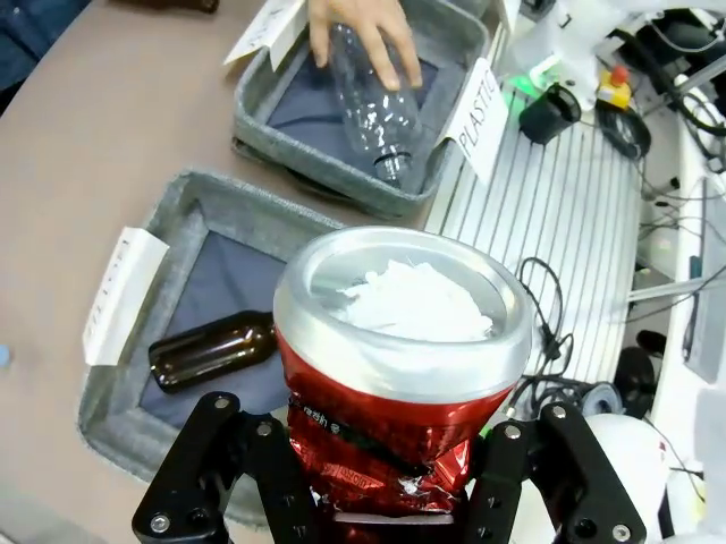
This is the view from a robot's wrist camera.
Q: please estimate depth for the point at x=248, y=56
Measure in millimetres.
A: 468 millimetres
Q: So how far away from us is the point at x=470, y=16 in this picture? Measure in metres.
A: 0.447 metres
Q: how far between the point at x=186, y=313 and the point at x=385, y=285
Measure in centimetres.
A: 35.9 centimetres
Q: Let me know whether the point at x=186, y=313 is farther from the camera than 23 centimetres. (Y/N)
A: Y
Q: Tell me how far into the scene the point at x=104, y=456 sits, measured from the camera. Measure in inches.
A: 11.9 inches
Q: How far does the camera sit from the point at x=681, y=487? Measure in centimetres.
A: 55.8 centimetres
